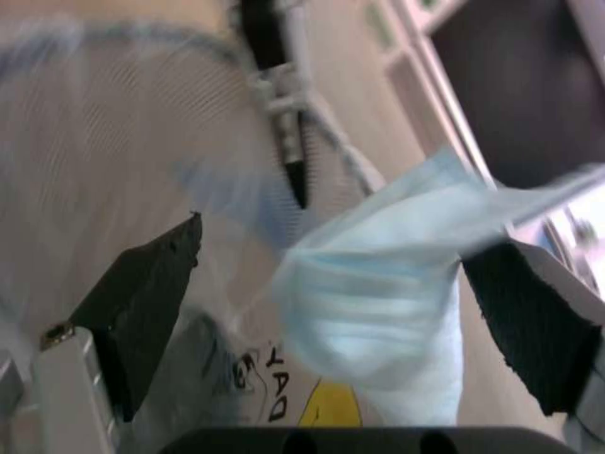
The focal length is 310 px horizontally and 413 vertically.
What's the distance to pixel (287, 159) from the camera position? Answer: 20.8 centimeters.
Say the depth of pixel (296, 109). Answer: 18.8 centimeters.
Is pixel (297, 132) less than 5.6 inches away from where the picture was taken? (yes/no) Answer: No.
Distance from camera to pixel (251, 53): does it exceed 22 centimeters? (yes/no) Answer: No.
